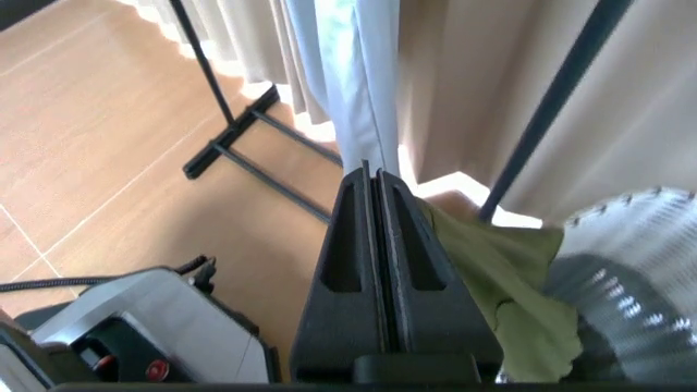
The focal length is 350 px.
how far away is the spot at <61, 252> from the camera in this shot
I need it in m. 0.865 m
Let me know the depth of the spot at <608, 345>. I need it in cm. 53.5 cm
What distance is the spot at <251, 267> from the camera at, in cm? 80.2 cm
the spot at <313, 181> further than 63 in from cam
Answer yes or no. No
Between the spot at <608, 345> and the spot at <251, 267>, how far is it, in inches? 26.7 in
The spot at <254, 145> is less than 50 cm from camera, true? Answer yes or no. No
